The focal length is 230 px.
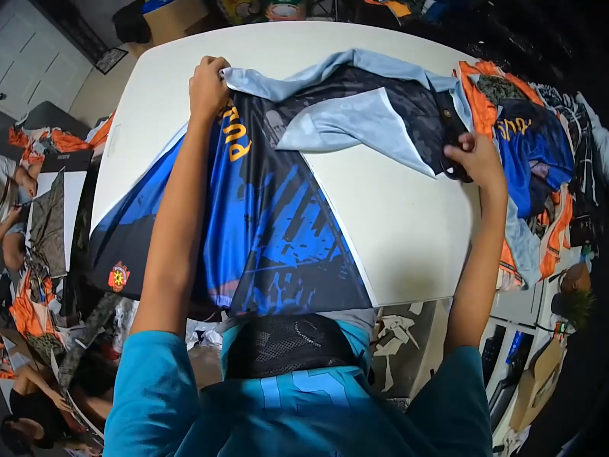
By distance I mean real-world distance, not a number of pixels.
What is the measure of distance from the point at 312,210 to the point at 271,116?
15.3 cm

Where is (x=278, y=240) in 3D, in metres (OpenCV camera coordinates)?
(-0.034, 0.016, 0.314)

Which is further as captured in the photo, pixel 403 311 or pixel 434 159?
pixel 403 311

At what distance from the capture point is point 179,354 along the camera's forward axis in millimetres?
186

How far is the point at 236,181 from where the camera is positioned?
32.9 cm

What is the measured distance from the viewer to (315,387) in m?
0.29

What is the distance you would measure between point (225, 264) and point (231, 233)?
0.04m

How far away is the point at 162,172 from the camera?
1.055 feet

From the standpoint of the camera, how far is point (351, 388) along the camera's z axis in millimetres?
294

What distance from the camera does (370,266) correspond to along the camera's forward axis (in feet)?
1.02

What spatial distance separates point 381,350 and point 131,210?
1142mm

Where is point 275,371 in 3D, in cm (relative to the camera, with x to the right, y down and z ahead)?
(-3.9, 21.2, 29.8)

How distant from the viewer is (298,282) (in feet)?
1.00

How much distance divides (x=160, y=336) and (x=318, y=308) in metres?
0.20

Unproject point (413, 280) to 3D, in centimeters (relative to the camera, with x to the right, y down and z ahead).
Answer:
(16.0, 7.4, 31.0)

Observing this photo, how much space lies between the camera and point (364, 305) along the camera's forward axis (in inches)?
11.96

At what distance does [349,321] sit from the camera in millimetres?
438

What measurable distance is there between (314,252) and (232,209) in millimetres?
130

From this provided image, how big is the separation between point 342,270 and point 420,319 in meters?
1.00
